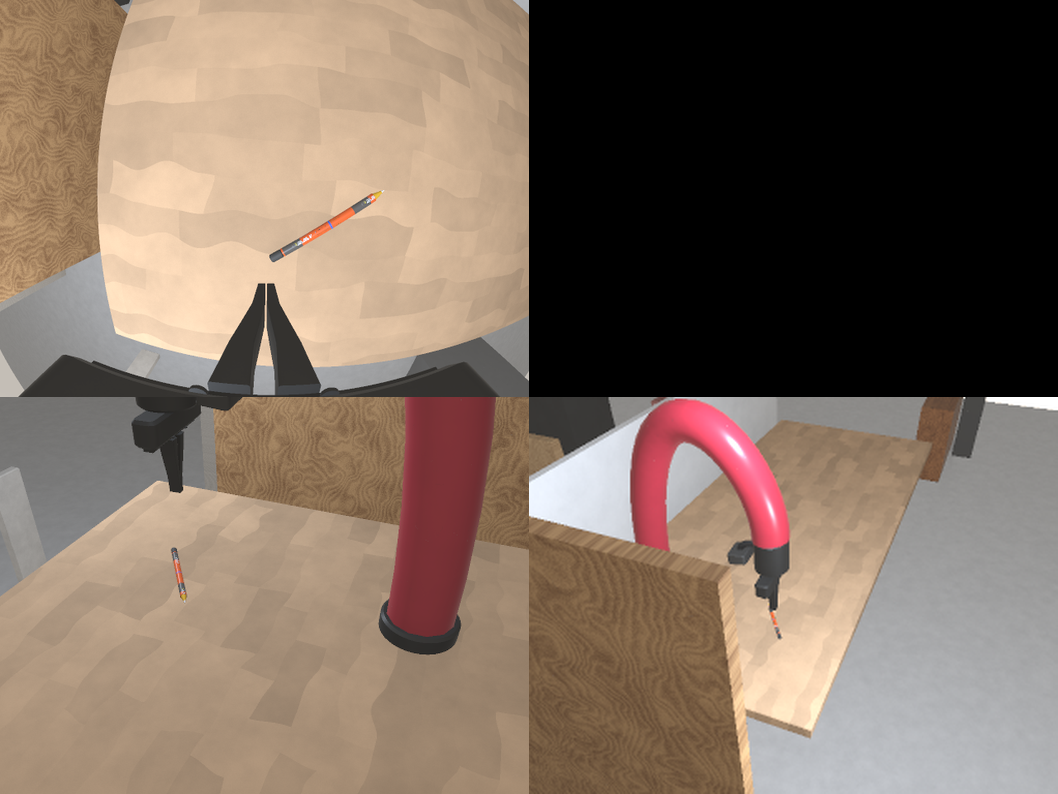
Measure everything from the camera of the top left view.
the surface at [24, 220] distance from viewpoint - 276 mm
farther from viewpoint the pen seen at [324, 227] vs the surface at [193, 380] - the surface at [193, 380]
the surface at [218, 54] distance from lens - 201 mm
